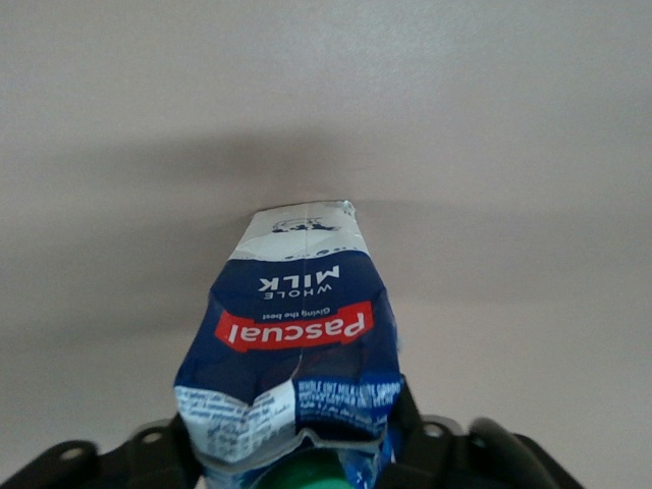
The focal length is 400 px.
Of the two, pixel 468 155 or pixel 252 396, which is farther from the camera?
pixel 468 155

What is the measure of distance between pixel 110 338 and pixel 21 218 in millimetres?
113

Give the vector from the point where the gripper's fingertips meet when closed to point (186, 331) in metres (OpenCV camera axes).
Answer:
(-0.106, 0.011, 0.160)

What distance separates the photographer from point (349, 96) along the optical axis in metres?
0.26

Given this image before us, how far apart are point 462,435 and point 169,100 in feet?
0.84

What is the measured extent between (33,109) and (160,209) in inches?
3.97

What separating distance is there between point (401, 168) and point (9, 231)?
29.1cm

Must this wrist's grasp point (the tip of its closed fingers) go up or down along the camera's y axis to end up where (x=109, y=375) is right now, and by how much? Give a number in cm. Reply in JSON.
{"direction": "down", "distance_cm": 5.2}

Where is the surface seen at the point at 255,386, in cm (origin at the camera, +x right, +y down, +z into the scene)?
(-2.1, 3.9, 11.0)

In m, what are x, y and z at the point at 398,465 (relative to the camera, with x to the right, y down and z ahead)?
(0.016, 0.051, 0.091)

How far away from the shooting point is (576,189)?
0.29 meters

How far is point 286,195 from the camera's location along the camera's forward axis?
0.29 meters

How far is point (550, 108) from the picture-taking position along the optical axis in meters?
0.27

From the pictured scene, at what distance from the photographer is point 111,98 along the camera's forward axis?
25.8cm

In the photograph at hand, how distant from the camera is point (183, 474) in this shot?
9.1 centimetres

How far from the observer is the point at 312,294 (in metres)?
0.16

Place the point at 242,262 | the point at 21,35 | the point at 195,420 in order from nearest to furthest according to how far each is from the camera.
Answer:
the point at 195,420 < the point at 242,262 < the point at 21,35

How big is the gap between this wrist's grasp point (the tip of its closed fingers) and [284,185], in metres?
0.16

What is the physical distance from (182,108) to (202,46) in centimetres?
4.1

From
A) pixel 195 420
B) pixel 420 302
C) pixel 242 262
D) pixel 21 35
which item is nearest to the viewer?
pixel 195 420

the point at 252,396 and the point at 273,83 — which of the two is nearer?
the point at 252,396

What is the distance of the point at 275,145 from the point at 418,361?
21.8cm

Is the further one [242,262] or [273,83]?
[273,83]

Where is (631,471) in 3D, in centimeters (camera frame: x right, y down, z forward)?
(31.5, 23.5, 40.9)

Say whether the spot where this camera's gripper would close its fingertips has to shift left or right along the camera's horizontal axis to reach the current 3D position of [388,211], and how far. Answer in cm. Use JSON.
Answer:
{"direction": "right", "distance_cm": 5.6}

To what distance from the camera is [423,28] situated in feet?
0.82

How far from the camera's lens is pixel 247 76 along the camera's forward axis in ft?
0.84
